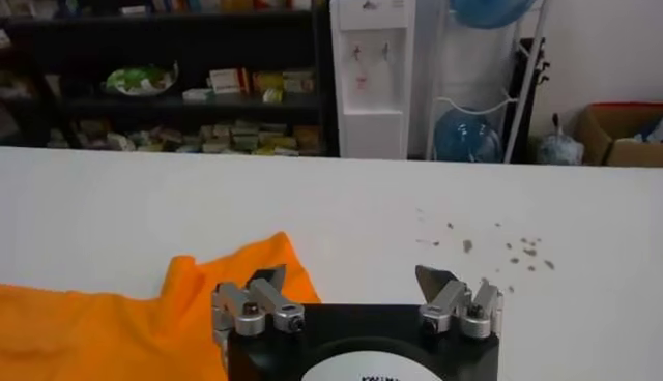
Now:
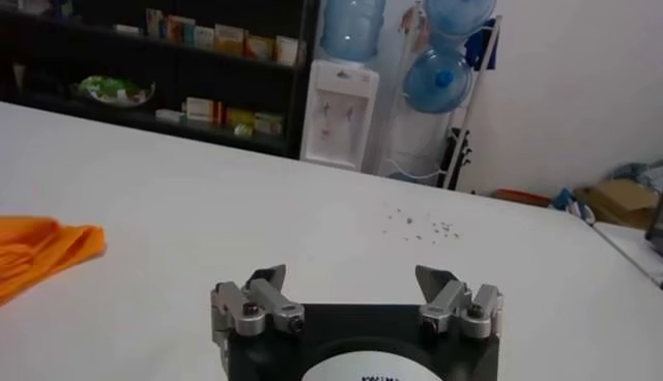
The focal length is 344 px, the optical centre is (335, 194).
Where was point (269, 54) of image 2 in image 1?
[282, 1]
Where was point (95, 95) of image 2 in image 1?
[123, 90]
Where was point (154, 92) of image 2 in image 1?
[179, 72]
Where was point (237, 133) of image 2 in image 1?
[266, 100]
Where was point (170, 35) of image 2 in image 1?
[176, 6]
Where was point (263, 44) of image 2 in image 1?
out of view
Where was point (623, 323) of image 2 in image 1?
out of view
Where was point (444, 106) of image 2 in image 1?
[507, 15]
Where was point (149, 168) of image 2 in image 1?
[111, 214]
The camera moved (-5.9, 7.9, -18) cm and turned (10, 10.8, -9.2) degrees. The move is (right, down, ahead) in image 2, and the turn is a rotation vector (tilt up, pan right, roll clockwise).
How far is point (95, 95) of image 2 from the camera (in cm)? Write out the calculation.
Same point in image 1: (123, 90)
Lens distortion: small
Corrected for the turn = (123, 90) rotated by (-10, -10.8, 9.2) degrees = (52, 102)
Disparity in x = 52 - 95 = -43 px
Pixels from centre = 52 - 335 = -283 px
Depth = (focal length * move right - pixels from centre * move ahead) / disparity = (344 * (-5.9) - (-283) * (-18)) / (-43) = (-2029.6 - 5094) / (-43) = -7123.6 / (-43) = 165.7 cm
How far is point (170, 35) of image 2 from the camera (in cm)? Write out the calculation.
Same point in image 1: (176, 6)
Lens distortion: small
Corrected for the turn = (176, 6) rotated by (-10, -10.8, 9.2) degrees = (137, 36)
Disparity in x = 137 - 170 = -33 px
Pixels from centre = 137 - 335 = -198 px
Depth = (focal length * move right - pixels from centre * move ahead) / disparity = (344 * (-5.9) - (-198) * (-18)) / (-33) = (-2029.6 - 3564) / (-33) = -5593.6 / (-33) = 169.5 cm
